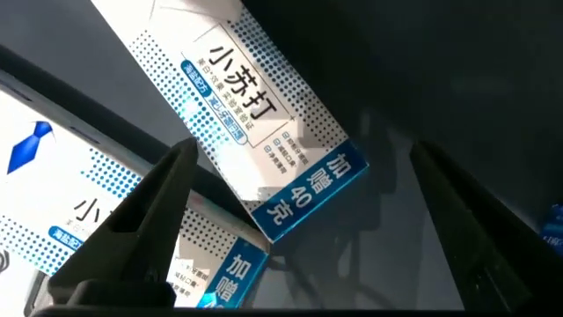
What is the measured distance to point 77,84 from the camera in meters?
0.168

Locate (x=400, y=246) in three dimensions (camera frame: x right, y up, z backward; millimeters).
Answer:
(75, -51, -167)

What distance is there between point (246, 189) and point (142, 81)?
0.097 meters

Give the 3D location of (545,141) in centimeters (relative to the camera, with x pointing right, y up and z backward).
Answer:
(17.8, 1.2, -18.4)

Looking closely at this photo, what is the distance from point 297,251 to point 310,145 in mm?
68

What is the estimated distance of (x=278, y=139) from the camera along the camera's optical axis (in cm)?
12.6

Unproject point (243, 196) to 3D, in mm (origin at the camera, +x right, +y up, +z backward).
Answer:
(-14, -17, -130)

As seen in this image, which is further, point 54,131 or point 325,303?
point 325,303

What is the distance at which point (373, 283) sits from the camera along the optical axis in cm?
16.4

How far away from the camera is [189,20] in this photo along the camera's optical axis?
4.96 inches

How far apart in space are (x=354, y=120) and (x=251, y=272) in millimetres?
107

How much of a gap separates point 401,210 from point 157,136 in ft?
0.488

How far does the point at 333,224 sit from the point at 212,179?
0.074 m

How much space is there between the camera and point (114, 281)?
6.5 centimetres

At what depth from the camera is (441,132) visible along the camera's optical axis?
178 mm

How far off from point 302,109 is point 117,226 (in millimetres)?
82

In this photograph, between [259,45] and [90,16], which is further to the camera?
[90,16]

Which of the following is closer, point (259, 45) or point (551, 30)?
point (259, 45)

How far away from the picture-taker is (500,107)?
184 millimetres

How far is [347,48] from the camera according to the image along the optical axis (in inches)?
7.15

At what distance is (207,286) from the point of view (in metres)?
0.119
